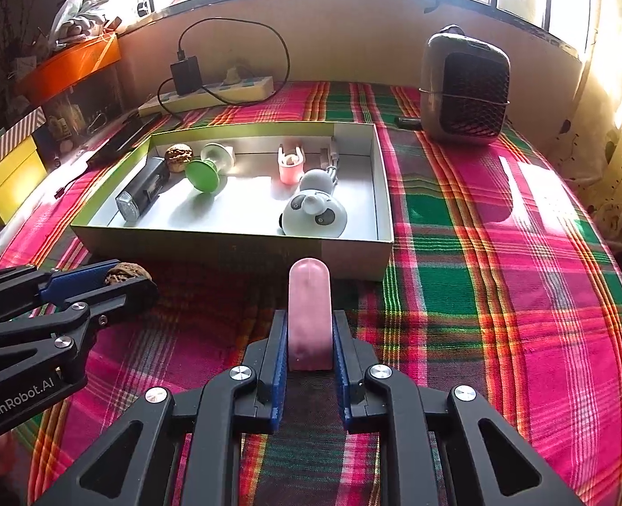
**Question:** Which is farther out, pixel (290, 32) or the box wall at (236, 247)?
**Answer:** Between pixel (290, 32) and the box wall at (236, 247), the object deeper in the scene is pixel (290, 32).

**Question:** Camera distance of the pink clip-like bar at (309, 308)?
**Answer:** The camera sees the pink clip-like bar at (309, 308) at a depth of 110 mm.

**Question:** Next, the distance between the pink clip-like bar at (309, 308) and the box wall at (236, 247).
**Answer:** Going straight from the pink clip-like bar at (309, 308) to the box wall at (236, 247) covers 64 mm.

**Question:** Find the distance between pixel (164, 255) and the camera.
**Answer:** Measured from the camera, pixel (164, 255) is 169 mm away.

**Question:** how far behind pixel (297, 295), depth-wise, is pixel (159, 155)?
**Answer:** How much farther pixel (159, 155) is than pixel (297, 295) from the camera: 158 mm.

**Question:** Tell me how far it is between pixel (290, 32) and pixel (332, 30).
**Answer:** The segment joining pixel (290, 32) and pixel (332, 30) has a length of 78 mm.

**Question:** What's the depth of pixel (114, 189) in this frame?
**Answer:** The distance between the lens and pixel (114, 189) is 211 mm.

